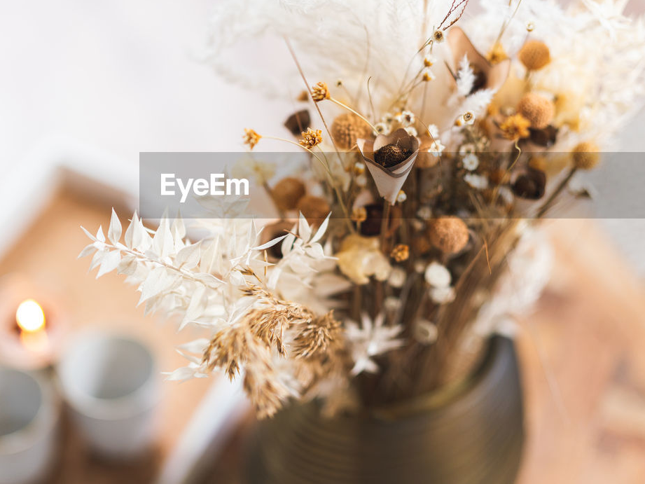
Could you tell me whether the grey ceramic cup located at (x=111, y=393) would fit into a gap 2 in wide?
no
Tell me how long the grey ceramic cup located at (x=111, y=393) is, end to end. I need it in inches. Reply in plain English.
Roughly 5 in.
